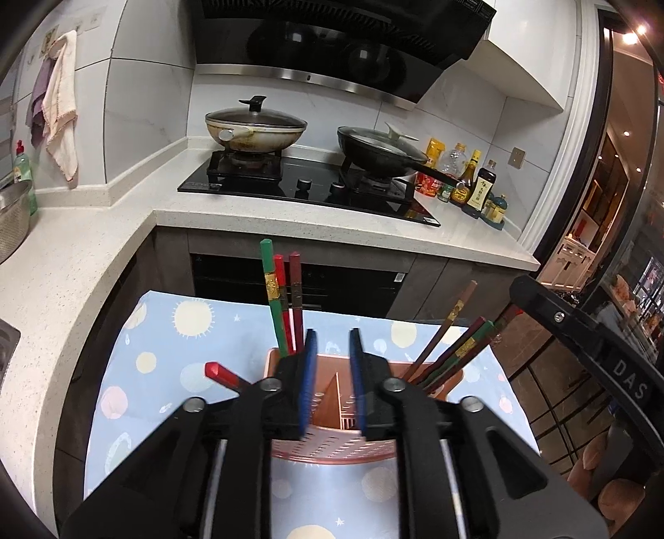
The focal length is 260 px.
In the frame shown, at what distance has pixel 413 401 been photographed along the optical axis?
2.75 inches

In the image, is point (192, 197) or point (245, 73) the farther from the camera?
point (245, 73)

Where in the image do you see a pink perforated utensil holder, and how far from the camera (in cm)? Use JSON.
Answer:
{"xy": [332, 452], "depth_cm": 20.3}

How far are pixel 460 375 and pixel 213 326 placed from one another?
32.4 centimetres

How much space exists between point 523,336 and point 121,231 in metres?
2.59

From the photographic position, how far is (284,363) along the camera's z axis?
0.313ft

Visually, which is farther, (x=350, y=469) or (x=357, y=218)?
(x=357, y=218)

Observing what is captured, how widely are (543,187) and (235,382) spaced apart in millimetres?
1209

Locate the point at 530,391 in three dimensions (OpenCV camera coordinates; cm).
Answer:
(144.8, 89.5, 128.4)

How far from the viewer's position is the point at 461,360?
0.586 ft

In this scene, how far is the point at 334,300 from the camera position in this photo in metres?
0.73

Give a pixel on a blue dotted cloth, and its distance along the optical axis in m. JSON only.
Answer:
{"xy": [174, 353], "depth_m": 0.286}

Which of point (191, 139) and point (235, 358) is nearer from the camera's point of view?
point (235, 358)

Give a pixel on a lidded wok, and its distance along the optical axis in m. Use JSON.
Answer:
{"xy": [255, 129], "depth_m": 0.563}

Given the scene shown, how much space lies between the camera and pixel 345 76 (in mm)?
748

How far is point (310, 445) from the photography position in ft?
0.61

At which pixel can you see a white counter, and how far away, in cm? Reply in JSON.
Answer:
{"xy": [291, 216], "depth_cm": 55.3}

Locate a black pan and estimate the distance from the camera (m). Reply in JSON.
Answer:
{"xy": [380, 151], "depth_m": 0.677}

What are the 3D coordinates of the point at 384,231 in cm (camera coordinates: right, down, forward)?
(12.5, -8.9, 60.3)

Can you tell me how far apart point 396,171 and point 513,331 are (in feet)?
6.26

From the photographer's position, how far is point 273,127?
23.03 inches

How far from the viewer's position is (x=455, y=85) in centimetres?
85.1
